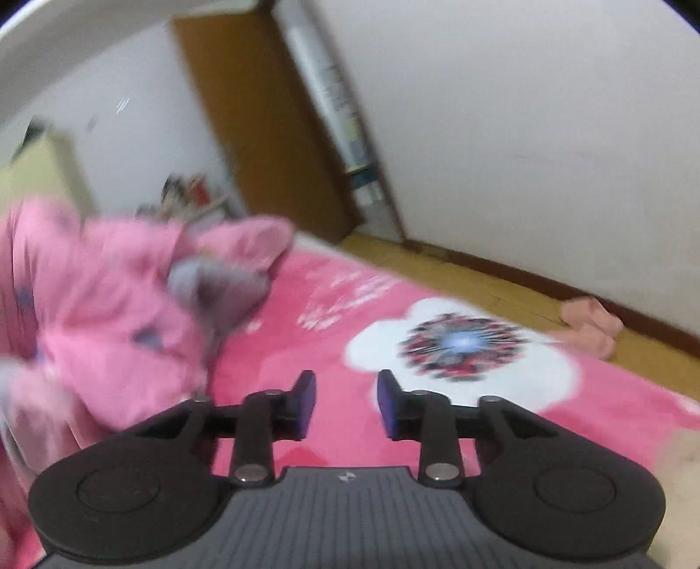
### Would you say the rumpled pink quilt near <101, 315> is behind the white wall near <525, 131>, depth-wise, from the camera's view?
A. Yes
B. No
B. No

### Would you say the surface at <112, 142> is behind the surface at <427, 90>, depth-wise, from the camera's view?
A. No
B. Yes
B. Yes

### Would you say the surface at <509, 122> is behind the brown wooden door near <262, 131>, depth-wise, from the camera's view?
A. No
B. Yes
A. No

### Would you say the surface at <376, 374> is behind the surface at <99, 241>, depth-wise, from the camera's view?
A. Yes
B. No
B. No

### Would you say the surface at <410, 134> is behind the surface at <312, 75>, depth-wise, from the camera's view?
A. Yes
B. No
B. No

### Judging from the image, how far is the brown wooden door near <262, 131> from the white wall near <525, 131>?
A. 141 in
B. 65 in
B. 65 in

